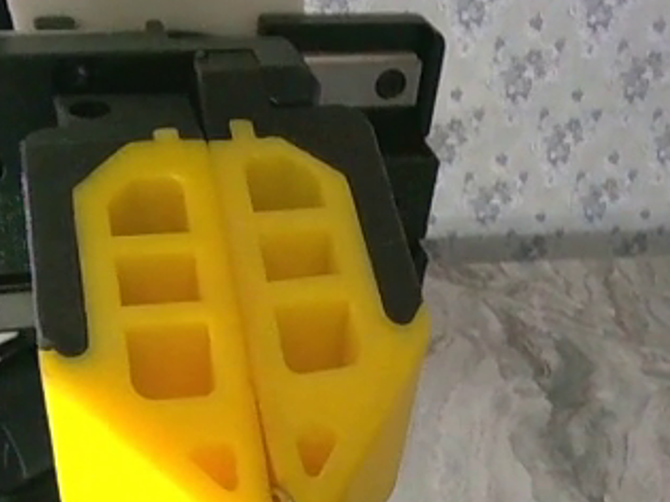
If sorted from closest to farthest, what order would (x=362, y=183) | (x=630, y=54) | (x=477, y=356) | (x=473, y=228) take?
(x=362, y=183) → (x=477, y=356) → (x=630, y=54) → (x=473, y=228)

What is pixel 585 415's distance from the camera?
62.8 centimetres

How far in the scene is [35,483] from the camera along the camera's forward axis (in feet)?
1.352

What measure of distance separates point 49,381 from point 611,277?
0.750 metres

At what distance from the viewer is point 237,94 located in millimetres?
131

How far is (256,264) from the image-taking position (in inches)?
4.37

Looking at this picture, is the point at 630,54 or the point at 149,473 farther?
the point at 630,54

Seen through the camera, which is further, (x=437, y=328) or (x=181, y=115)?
(x=437, y=328)

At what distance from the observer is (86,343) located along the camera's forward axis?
99mm

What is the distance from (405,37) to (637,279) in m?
0.686

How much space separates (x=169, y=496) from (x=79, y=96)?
0.071 metres

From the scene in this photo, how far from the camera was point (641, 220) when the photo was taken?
0.879 m

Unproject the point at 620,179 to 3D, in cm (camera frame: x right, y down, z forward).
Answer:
(28.1, -6.9, 84.0)

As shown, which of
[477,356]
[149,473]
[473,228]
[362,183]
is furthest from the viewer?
[473,228]

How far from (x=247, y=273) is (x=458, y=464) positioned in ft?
1.627

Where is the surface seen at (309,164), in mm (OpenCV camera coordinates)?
(-4, -12, 124)

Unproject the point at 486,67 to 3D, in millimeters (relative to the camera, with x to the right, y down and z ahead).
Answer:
(129, -157, 738)

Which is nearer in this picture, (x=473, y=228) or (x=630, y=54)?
(x=630, y=54)

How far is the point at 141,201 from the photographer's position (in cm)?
11.7

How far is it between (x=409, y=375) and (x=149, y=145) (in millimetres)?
50

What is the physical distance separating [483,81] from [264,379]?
678 millimetres

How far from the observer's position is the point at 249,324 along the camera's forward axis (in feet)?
0.348

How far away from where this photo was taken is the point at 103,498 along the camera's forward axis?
10.0cm
